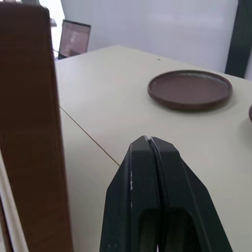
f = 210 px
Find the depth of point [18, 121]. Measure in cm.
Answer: 9.3 centimetres
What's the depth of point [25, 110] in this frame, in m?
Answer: 0.092 metres
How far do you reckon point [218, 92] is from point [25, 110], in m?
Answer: 0.387 metres
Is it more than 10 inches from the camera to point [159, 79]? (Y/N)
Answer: Y
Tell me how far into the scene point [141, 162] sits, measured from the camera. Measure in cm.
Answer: 6.9 centimetres
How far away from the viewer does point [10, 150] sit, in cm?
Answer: 9.5 centimetres
